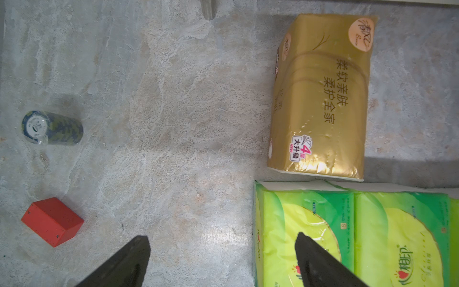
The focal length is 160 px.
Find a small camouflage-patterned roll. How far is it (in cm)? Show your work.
Pixel: (53, 128)
Endpoints: (50, 144), (54, 113)
Apparent size = sqrt((54 - 50)**2 + (144 - 113)**2) = 31 px
True size ~ 3.7 cm
Distance = focal length * true size / apparent size = 160 * 3.7 / 31 = 19.1 cm
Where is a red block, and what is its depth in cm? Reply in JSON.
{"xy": [51, 221], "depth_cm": 20.8}
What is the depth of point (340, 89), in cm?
16.1
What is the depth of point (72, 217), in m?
0.228
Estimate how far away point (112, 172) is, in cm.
23.4
